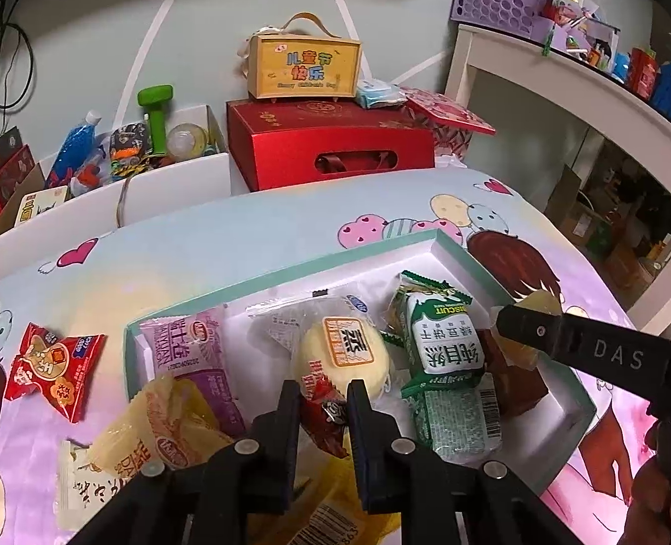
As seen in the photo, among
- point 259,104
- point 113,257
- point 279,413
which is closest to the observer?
point 279,413

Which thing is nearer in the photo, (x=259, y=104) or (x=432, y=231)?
(x=432, y=231)

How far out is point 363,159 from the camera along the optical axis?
0.47 metres

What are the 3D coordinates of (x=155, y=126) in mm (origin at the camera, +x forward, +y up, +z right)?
(469, 297, -338)

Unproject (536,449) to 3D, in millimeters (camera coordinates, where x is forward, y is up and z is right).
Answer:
(163, -125, 154)

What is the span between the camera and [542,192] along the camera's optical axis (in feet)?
4.26

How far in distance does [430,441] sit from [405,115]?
59.1cm

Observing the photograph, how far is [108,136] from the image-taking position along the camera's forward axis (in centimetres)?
44.6

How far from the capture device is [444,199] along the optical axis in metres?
0.38

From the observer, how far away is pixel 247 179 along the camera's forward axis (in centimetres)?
44.9

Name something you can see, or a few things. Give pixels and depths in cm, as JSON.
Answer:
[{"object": "yellow pack", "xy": [317, 526], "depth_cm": 9.4}, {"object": "purple packet", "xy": [188, 352], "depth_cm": 15.7}, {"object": "yellow carry box", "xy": [305, 66], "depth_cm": 47.7}, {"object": "round yellow bun", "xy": [344, 355], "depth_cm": 15.9}, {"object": "pale yellow jelly cup", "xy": [536, 303], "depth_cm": 14.9}, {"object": "brown pack", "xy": [516, 392], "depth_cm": 17.0}]

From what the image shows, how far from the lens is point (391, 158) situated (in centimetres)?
49.3

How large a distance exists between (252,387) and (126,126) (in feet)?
1.83

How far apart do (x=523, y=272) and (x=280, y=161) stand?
13.43 inches

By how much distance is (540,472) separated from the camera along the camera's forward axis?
148mm

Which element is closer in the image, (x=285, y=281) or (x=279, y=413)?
(x=279, y=413)

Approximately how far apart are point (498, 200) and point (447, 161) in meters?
0.24

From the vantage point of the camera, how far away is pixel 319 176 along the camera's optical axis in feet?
1.45
